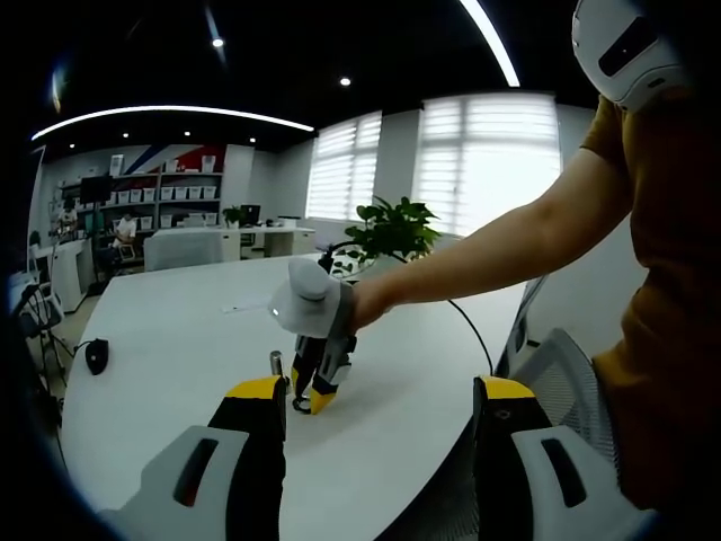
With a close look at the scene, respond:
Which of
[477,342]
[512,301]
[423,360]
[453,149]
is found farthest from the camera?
[453,149]

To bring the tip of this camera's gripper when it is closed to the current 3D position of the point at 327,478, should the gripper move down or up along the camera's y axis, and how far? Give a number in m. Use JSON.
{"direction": "down", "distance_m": 0.159}

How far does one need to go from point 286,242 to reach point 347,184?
58.42 inches

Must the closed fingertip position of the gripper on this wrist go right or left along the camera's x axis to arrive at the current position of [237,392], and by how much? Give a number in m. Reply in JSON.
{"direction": "left", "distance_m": 0.062}

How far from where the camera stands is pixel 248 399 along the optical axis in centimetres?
7.9

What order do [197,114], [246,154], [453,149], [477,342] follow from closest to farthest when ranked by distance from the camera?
1. [477,342]
2. [453,149]
3. [197,114]
4. [246,154]

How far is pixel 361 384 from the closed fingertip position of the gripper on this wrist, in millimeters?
275

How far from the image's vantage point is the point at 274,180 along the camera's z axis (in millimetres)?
4690

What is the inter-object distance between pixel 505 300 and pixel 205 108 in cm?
450.2

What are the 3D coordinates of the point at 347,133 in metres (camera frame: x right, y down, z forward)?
(-0.399, -2.329, 3.365)

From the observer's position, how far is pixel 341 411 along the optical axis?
0.296m

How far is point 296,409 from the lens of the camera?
28.2 cm

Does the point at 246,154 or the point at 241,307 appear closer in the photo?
the point at 241,307

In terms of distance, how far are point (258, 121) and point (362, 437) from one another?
16.238ft

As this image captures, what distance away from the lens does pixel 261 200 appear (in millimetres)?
4527

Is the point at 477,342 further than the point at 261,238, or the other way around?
the point at 261,238

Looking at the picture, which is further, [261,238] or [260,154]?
[260,154]

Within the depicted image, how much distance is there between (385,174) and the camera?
9.526 ft

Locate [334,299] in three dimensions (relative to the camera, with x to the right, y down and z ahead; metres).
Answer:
(-0.038, 0.022, 0.235)

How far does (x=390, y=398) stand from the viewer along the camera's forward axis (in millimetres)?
337

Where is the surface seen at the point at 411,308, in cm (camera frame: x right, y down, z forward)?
(12.6, 10.0, 74.5)

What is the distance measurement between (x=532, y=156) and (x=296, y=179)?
3.981 m

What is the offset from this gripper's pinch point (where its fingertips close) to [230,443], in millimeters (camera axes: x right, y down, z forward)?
(-48, -6, -64)

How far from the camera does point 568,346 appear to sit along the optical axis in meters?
0.228

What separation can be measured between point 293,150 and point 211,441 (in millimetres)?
5195

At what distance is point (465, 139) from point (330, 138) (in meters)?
2.455

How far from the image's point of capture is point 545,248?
0.679ft
